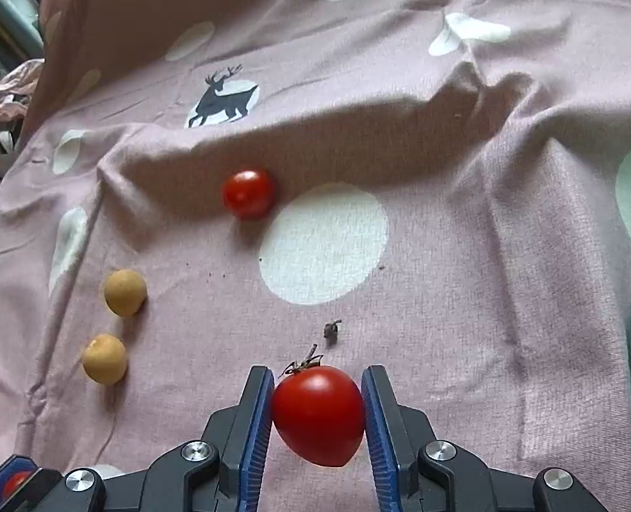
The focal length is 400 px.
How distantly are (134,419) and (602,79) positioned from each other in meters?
0.343

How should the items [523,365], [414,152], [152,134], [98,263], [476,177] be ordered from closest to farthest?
[523,365] → [476,177] → [414,152] → [98,263] → [152,134]

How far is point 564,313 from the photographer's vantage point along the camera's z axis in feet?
0.389

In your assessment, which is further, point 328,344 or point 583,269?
point 328,344

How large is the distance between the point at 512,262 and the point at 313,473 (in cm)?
11.5

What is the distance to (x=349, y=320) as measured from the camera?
170mm

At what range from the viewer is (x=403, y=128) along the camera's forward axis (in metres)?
0.190

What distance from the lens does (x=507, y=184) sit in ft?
0.493

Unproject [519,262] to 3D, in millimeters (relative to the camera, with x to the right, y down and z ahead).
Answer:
(80, 2, 140)

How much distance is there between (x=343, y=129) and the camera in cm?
20.1

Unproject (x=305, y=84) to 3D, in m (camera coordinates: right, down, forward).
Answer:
(-0.007, -0.126, 0.271)

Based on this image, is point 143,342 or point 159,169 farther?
point 159,169

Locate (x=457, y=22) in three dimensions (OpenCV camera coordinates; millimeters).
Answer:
(99, -167, 232)

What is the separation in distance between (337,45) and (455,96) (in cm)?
14.8

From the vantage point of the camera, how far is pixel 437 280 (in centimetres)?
16.5

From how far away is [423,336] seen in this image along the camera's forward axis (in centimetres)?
15.5

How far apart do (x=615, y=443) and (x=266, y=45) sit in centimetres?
37.5

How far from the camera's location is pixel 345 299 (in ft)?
0.580

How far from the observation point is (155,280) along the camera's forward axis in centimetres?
22.2

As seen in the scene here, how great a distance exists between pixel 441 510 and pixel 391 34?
0.309 m

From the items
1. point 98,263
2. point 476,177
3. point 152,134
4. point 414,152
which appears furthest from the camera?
point 152,134

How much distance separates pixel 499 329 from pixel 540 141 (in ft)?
0.273

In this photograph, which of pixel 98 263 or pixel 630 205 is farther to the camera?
pixel 98 263
